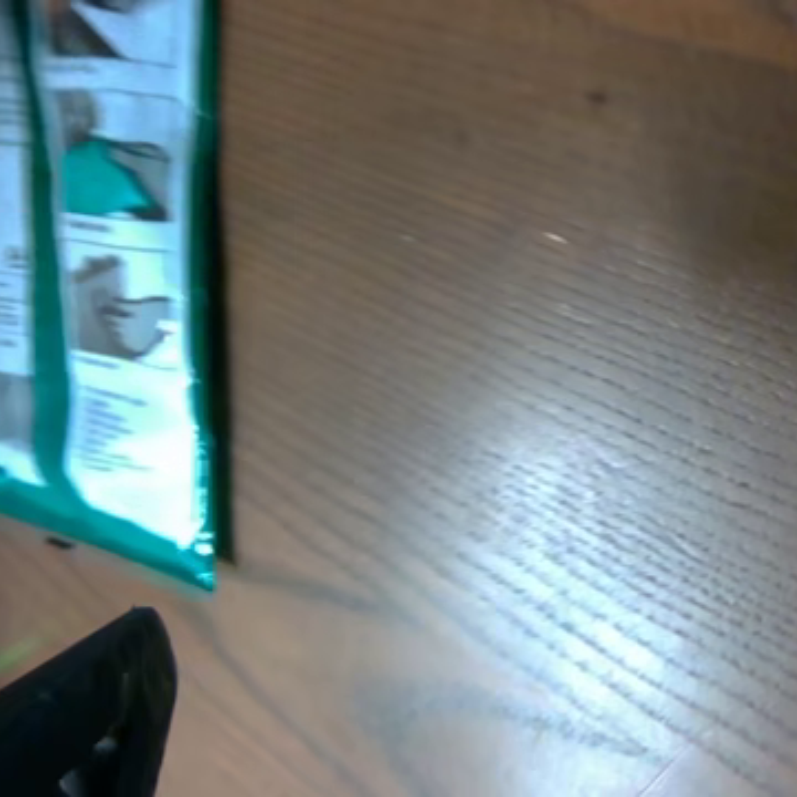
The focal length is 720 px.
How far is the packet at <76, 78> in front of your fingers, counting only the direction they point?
17.0 centimeters or so.
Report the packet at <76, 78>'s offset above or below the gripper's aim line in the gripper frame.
It's 6.9 centimeters up in the gripper's frame.
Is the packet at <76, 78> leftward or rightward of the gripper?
Left, as far as I can tell.
